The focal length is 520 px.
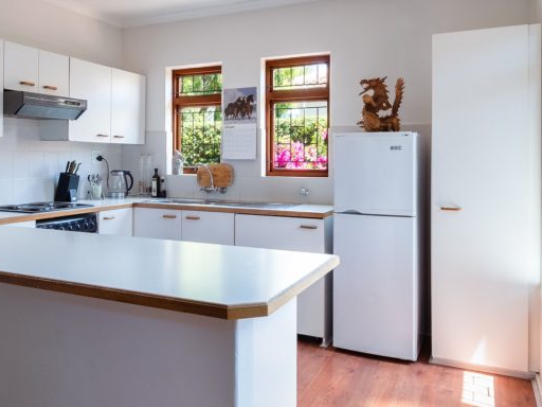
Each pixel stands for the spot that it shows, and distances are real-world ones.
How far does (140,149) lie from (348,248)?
233cm

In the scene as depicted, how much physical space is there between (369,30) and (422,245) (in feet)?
5.18

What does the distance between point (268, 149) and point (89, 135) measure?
1.38 metres

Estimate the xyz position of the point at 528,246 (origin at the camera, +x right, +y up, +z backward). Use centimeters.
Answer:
(140, -24, -283)

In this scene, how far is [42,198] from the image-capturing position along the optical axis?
13.3 ft

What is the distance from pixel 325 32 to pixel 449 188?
1.61m

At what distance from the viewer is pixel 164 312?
1.44 metres

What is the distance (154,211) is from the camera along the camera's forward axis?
3.97m

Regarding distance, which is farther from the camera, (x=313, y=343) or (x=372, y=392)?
(x=313, y=343)

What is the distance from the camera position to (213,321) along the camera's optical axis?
4.47ft

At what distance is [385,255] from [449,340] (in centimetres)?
61

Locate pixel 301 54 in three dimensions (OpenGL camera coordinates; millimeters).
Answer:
(232, 1126, -4032)

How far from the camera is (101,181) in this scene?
457cm

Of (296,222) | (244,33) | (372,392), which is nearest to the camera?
(372,392)

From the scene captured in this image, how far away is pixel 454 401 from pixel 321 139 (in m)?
2.13

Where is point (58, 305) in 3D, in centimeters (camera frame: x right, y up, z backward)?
(-66, -32, -163)

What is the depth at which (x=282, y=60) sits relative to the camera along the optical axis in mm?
4171

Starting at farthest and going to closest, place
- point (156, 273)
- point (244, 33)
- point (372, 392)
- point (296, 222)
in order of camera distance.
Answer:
point (244, 33) → point (296, 222) → point (372, 392) → point (156, 273)

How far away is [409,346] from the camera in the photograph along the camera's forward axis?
10.3ft

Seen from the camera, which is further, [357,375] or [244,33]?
[244,33]

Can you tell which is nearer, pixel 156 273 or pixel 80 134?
pixel 156 273

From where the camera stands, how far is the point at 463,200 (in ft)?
9.77

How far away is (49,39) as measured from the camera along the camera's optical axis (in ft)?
13.5
